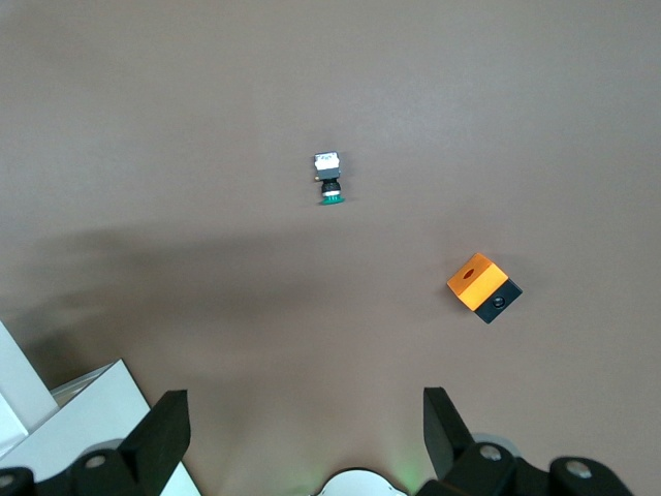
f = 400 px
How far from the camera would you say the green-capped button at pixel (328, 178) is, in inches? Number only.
24.1
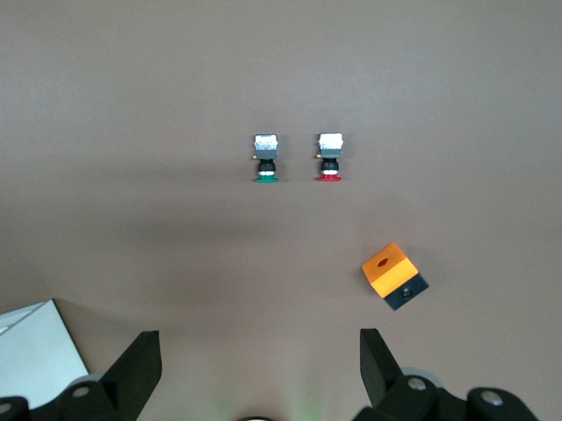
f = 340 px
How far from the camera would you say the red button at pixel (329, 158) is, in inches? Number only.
22.0
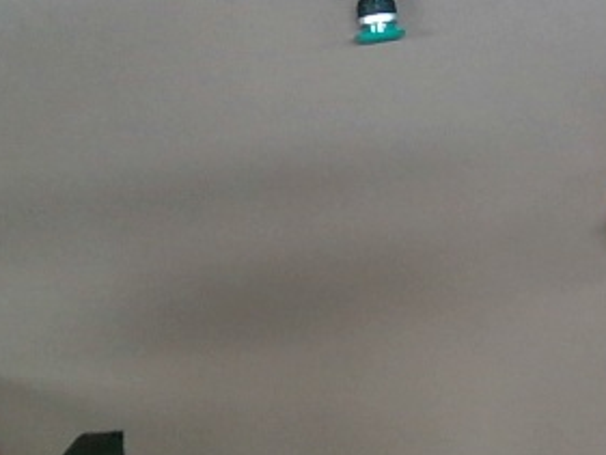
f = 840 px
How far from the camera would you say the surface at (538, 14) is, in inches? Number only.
24.0
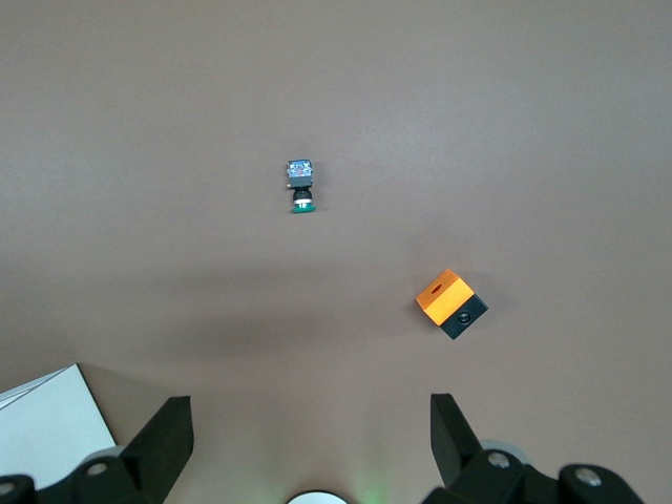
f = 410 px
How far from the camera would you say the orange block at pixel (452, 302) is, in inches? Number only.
23.4
